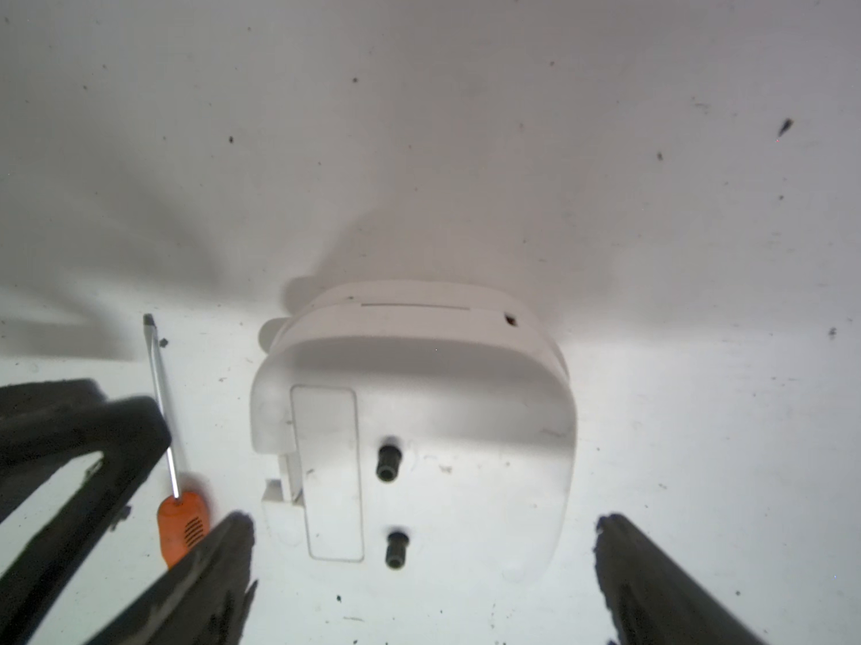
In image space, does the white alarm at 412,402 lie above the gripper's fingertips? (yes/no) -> yes
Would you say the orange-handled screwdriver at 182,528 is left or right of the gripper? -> left
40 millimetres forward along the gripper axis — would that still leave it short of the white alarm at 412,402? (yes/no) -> no
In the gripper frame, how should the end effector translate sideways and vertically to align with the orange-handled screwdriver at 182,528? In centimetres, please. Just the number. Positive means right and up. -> -9.7, -5.5
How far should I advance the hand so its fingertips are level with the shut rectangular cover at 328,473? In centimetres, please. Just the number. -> 1.7
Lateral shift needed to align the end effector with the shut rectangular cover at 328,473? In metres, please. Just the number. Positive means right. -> -0.026
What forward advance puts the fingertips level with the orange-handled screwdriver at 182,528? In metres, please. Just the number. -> 0.041
